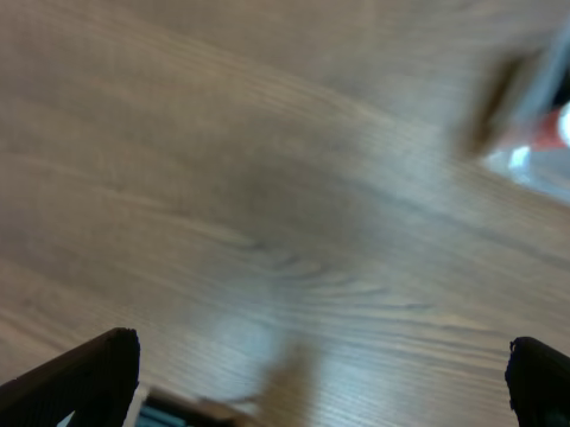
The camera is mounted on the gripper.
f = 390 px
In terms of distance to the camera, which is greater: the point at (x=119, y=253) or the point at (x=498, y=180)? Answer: point at (x=119, y=253)
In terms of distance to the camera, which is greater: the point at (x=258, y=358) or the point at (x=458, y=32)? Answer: point at (x=258, y=358)
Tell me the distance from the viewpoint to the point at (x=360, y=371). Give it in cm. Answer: 39.5
